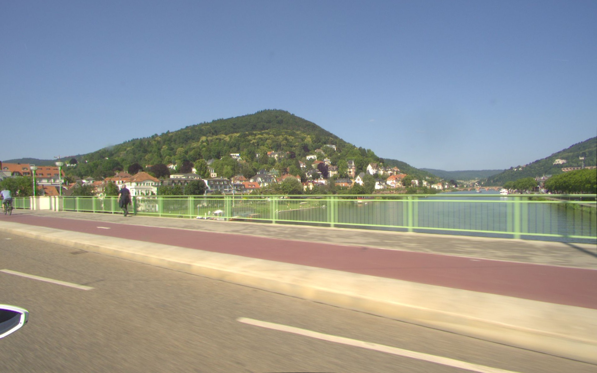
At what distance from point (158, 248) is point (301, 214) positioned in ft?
16.3

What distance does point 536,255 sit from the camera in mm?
5835

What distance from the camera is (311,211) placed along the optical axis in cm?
1055

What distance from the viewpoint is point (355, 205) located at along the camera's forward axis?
9567 millimetres

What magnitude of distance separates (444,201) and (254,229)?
581cm

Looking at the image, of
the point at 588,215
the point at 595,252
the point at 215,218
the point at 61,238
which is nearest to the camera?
the point at 595,252

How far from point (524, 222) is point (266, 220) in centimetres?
803

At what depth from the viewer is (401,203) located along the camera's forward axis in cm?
888

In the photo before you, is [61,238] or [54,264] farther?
[61,238]

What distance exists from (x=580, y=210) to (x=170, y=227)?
39.0 ft

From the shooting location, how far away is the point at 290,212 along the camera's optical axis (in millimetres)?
11142

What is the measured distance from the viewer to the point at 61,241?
9.38 meters

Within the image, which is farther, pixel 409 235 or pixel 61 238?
pixel 61 238

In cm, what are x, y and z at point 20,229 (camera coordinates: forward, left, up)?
(1169, 1067, -139)

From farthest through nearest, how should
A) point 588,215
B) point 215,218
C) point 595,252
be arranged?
point 215,218 > point 588,215 > point 595,252

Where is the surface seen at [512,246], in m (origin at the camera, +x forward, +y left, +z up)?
(6.70, -4.70, -1.14)

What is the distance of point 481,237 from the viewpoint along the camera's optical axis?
7.83 m

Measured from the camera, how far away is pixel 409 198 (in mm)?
8649

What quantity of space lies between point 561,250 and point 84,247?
11482mm

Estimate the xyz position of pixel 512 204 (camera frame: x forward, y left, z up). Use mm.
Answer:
(7386, -5179, -294)

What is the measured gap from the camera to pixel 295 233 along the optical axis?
29.9 ft

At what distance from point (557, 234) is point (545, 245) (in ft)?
2.01

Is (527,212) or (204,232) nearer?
(527,212)
